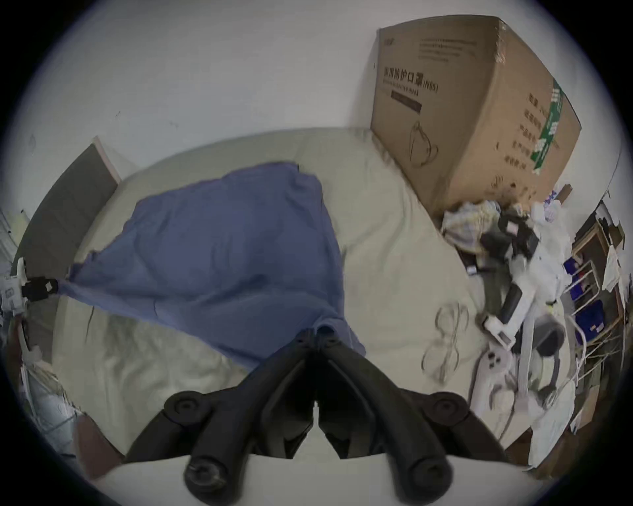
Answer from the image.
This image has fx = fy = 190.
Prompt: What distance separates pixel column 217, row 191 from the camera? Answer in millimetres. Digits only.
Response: 431

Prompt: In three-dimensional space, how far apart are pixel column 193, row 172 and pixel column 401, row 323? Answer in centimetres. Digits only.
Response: 76.3

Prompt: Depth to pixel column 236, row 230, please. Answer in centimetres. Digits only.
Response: 35.1

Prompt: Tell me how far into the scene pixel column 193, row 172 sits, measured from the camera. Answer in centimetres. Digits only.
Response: 54.5

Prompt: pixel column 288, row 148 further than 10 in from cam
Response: yes

